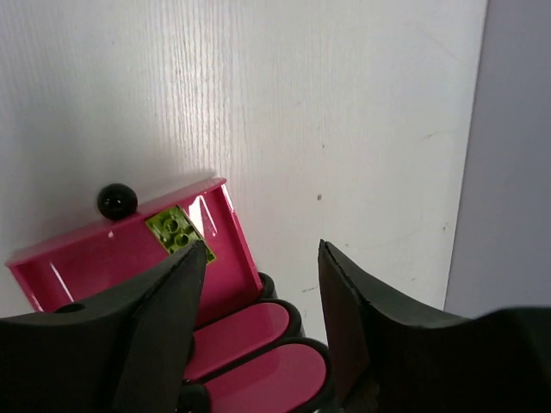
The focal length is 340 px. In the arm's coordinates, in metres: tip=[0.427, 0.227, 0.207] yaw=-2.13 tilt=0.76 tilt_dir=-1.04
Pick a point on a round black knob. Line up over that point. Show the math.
Round black knob: pixel (117, 200)
Going straight down, the gripper lands at: (197, 194)
Offset right in the picture ~ -0.060 m
Offset up in the picture ~ -0.002 m
Picture right, in the arm's axes = (cos(yaw), sin(yaw)) = (cos(-2.13), sin(-2.13)) = (-0.531, -0.848)
Picture up, in the arm's axes = (-sin(yaw), cos(yaw)) = (0.848, -0.531)
Move = offset right * picture right + offset up * picture up = -0.060 * (-0.531, -0.848) + (-0.002) * (0.848, -0.531) = (0.030, 0.052) m
Target = tip + move = (0.427, 0.227) + (0.030, 0.052) = (0.457, 0.279) m
Distance to move = sqrt(0.030**2 + 0.052**2) = 0.060 m
Lined up to begin with (within 0.02 m)? 0.060 >= 0.02, so no
